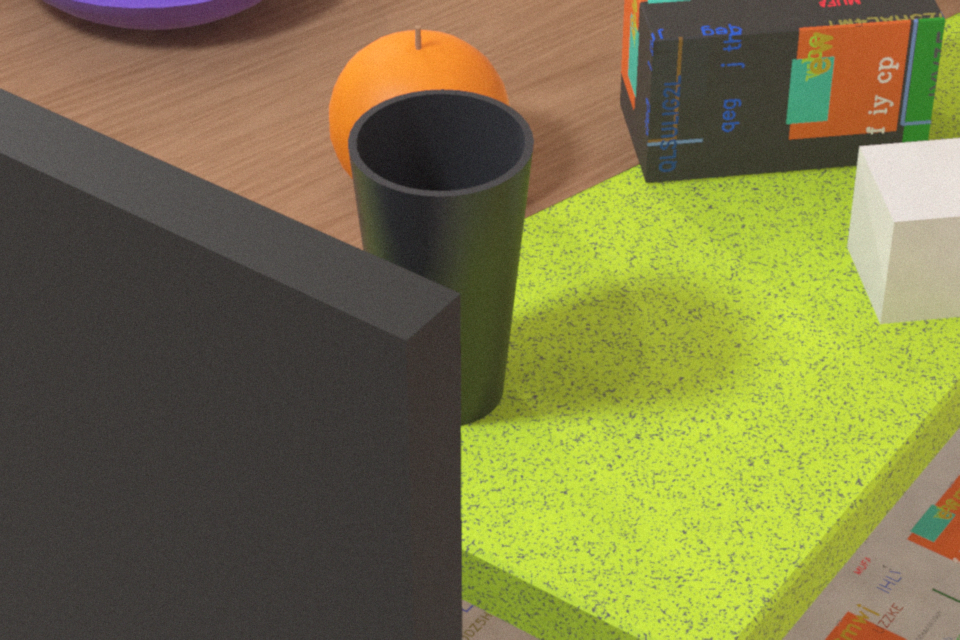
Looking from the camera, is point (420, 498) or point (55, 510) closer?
point (420, 498)

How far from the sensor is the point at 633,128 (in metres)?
1.04

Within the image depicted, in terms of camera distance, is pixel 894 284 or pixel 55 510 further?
pixel 894 284

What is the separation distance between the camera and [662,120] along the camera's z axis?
3.288ft

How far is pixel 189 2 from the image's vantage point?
1068mm

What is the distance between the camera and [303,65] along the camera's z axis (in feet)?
3.59

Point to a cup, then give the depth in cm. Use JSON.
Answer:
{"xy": [450, 223], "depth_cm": 83.2}

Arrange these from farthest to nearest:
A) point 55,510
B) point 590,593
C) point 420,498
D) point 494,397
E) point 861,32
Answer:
point 861,32 > point 494,397 > point 590,593 > point 55,510 > point 420,498

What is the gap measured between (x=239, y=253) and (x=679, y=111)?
1.577ft

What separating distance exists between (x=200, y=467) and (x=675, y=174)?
0.46 meters

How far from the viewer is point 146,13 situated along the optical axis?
1.07m

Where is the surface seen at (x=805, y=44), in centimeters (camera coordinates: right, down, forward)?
(13.3, -11.3, 98.8)

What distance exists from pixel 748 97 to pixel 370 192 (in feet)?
0.75

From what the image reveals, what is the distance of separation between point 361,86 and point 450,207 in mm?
160

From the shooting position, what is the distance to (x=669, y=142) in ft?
3.31

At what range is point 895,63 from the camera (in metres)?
1.00

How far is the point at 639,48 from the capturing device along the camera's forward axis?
3.309ft

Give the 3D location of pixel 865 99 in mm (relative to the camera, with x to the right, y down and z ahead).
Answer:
(161, -92, 1010)
